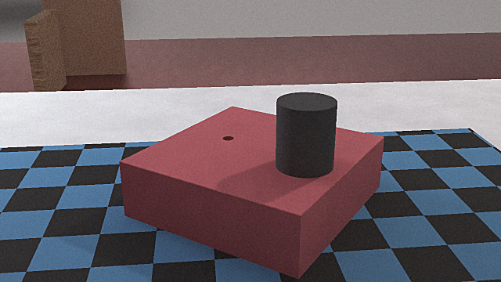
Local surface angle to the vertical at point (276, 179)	90 deg
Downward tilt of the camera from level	22 deg
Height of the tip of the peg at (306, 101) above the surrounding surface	6 centimeters
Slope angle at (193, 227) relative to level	90 deg
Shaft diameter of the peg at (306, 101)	5 centimeters
